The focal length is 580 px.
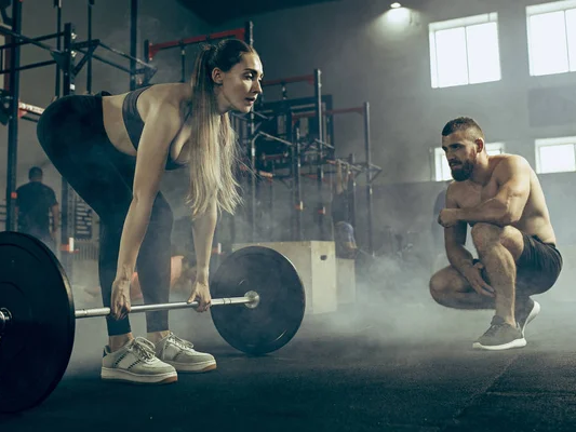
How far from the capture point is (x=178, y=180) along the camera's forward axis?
18.8ft

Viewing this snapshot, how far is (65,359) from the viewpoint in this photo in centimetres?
113

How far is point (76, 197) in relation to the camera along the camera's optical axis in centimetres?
585

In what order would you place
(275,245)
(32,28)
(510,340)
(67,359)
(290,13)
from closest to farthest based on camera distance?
(67,359) < (510,340) < (275,245) < (32,28) < (290,13)

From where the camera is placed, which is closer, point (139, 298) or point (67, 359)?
point (67, 359)

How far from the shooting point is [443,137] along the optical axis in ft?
7.19

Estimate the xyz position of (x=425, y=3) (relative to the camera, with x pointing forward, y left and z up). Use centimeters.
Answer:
(900, -212, 329)

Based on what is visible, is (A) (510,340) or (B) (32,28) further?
(B) (32,28)

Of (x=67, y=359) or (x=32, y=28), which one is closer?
(x=67, y=359)

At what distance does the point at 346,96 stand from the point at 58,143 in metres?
8.05

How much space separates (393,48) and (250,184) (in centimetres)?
496

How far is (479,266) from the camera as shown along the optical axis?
7.19ft

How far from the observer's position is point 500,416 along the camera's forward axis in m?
1.05

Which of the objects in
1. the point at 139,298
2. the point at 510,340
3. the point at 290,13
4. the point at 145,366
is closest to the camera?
the point at 145,366

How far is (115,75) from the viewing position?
22.3 ft

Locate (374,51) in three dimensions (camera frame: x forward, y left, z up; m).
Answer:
(9.21, -1.37, 2.61)

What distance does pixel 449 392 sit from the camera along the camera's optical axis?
4.23 ft

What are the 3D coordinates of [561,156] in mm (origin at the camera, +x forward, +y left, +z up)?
(8266, -3869, 849)

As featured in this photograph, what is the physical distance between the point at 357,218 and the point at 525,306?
616 centimetres

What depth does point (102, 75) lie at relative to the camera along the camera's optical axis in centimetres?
653

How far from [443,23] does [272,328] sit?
809 centimetres

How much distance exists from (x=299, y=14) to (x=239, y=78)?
8662 millimetres

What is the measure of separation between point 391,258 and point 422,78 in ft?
12.0
